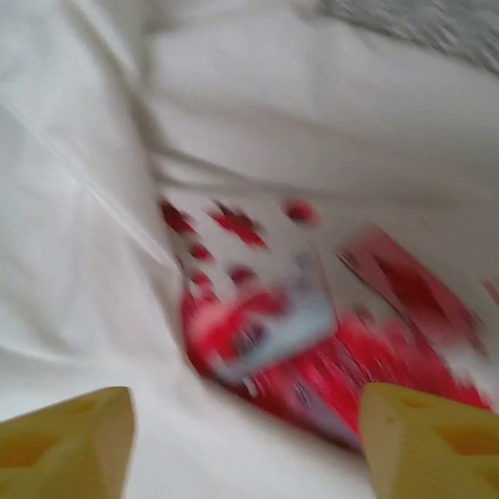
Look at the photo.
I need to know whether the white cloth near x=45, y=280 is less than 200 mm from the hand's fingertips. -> Yes
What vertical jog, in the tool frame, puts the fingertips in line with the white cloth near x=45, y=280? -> Down: 21 mm
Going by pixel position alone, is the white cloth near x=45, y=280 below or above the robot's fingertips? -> Above
